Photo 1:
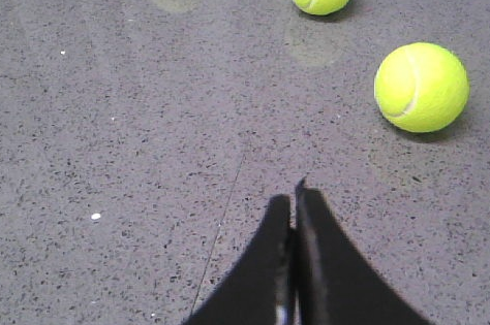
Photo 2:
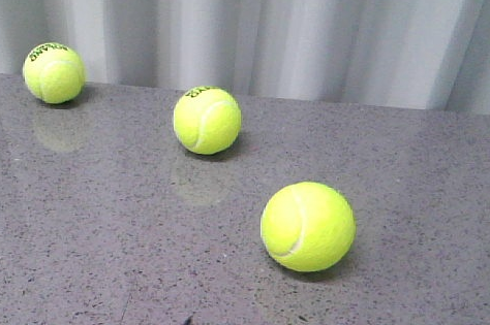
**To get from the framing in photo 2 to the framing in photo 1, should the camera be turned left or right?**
left

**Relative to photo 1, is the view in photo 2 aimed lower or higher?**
higher

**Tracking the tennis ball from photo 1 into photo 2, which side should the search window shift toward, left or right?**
left

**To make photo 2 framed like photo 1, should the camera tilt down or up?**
down

